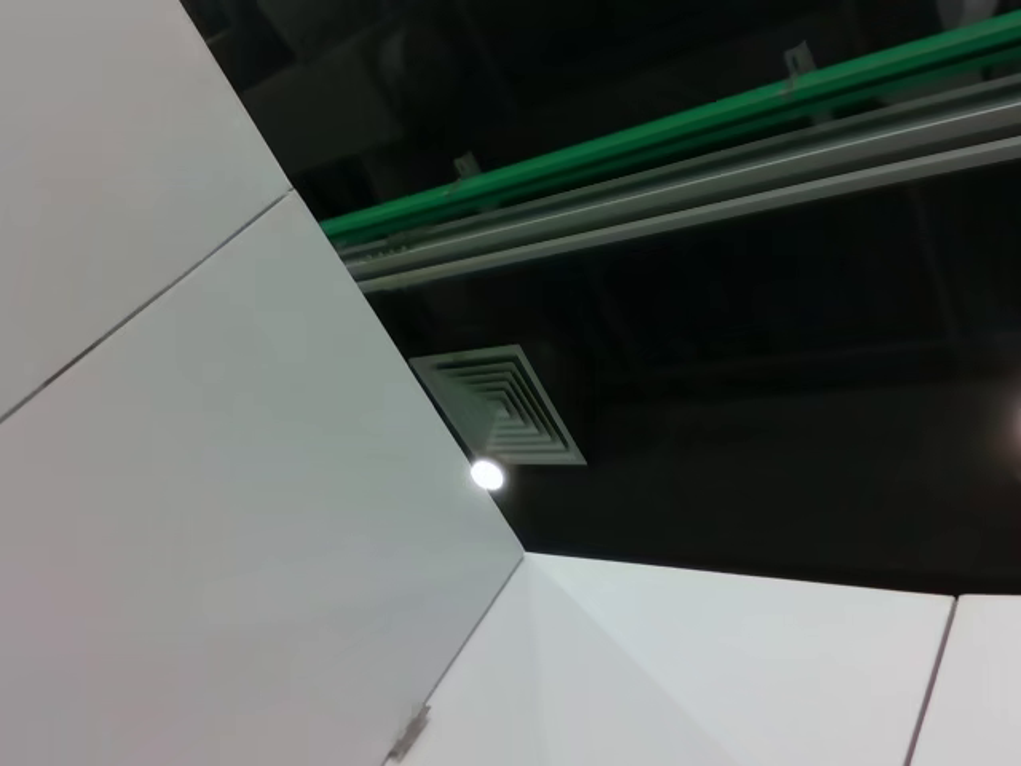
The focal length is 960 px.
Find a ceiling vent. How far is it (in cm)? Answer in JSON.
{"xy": [498, 407], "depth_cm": 334.6}
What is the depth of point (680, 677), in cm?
75.2
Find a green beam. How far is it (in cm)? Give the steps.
Pixel: (702, 118)
Edge pixels: (670, 116), (681, 156)
Apparent size = sqrt((681 - 670)^2 + (156 - 116)^2) = 41 px
True size ≈ 8.9 cm
Depth = focal length * true size / apparent size = 960 * 8.9 / 41 = 208.4 cm
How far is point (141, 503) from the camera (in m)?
0.672
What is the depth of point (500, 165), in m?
2.604
